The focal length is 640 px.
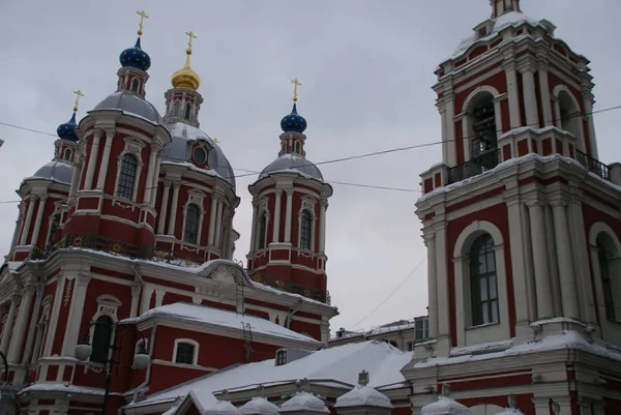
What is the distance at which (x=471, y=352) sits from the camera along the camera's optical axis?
577 inches

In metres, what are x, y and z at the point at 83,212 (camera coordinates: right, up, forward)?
(-9.37, -0.21, 26.45)

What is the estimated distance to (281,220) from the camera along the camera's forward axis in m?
33.7

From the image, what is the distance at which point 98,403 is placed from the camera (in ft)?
78.0

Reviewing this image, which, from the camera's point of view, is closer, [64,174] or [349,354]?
[349,354]

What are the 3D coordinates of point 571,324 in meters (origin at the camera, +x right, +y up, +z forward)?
(5.37, -2.40, 13.18)

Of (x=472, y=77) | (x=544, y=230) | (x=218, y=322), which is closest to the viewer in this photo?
(x=544, y=230)

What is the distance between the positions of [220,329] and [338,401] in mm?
10384

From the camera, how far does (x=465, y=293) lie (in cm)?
1553

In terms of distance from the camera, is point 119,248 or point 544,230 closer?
point 544,230

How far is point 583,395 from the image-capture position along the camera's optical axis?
41.1ft

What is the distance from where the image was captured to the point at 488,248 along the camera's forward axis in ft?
51.4

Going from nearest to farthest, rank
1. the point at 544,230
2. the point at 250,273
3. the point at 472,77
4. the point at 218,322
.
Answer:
1. the point at 544,230
2. the point at 472,77
3. the point at 218,322
4. the point at 250,273

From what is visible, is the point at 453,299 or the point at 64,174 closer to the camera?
the point at 453,299

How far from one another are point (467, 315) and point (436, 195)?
10.7 ft

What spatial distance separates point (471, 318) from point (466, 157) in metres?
4.41

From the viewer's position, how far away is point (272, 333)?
1004 inches

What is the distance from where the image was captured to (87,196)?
26.8 m

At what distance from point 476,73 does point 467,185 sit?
3.62m

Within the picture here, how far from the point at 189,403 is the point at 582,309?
358 inches

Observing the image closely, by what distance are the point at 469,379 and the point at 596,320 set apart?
3.07m

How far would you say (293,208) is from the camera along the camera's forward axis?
33.9m

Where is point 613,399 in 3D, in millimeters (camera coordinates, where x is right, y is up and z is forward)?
(6384, -4059, 13531)
